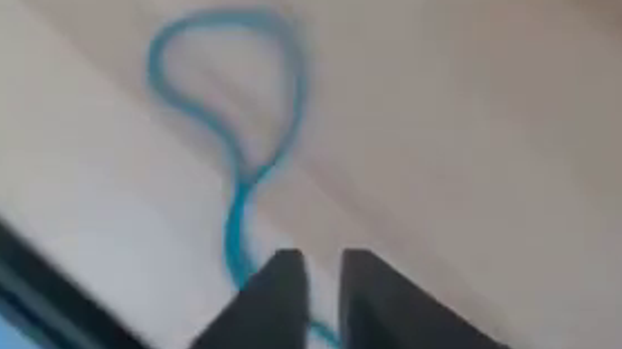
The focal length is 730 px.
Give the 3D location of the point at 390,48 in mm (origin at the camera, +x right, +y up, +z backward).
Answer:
(20, 33, -189)

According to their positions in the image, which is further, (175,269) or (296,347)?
(175,269)

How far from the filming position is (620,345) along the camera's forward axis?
0.216m

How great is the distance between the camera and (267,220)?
0.219 m

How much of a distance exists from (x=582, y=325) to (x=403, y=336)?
15.9 cm

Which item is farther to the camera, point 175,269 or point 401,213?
point 175,269

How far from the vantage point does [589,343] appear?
21.8 centimetres

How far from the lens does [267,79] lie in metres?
0.199

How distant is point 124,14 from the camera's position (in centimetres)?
19.8

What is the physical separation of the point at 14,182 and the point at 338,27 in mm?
118

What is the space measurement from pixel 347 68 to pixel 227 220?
0.202 ft

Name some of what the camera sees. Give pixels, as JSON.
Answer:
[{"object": "blue band", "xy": [222, 110]}]

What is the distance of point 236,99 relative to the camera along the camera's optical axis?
203mm

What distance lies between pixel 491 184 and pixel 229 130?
0.074 metres

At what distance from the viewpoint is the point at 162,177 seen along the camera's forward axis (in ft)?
0.719

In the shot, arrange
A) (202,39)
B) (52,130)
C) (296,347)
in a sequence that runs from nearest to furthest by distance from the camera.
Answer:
1. (296,347)
2. (202,39)
3. (52,130)

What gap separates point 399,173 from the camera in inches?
8.04

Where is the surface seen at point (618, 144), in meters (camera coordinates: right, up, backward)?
(0.077, 0.008, -0.190)
